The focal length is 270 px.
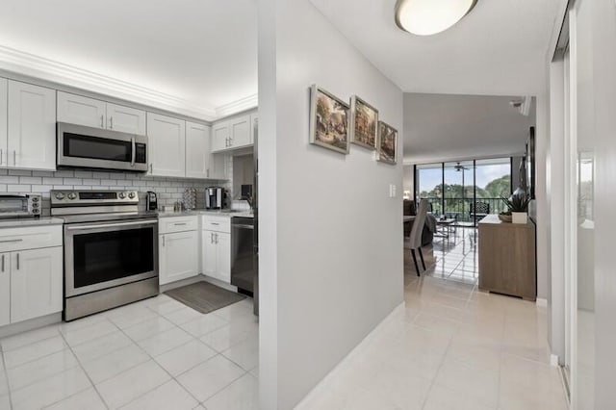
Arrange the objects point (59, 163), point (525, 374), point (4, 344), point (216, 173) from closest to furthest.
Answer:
1. point (525, 374)
2. point (4, 344)
3. point (59, 163)
4. point (216, 173)

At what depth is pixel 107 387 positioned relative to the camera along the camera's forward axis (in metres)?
1.57

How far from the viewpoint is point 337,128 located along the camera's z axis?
164 cm

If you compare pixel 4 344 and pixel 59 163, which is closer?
pixel 4 344

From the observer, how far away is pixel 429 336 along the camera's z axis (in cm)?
218

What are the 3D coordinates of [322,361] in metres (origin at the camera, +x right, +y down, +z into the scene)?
(0.09, 0.91, 1.56)

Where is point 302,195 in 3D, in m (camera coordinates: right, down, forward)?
(-0.03, -0.05, 1.40)

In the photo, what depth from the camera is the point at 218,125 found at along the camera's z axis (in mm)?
3732

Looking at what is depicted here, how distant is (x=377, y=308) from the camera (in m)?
2.21

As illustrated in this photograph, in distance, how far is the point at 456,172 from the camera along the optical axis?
32.0 feet

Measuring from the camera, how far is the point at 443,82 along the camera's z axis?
2.42m

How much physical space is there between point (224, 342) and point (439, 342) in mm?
1674

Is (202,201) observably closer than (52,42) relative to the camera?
No

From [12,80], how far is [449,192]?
35.8 ft

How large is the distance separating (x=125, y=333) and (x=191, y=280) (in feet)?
4.04

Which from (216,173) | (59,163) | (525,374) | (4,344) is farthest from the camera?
(216,173)

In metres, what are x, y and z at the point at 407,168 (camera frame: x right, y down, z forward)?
(3.97, -1.44, 10.67)

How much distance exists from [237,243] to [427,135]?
461 cm

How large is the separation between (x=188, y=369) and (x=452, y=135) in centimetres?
600

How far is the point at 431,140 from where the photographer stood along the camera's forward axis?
608 cm

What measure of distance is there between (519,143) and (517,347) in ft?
21.2

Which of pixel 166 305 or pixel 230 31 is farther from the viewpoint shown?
pixel 166 305

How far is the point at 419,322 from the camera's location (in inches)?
94.8
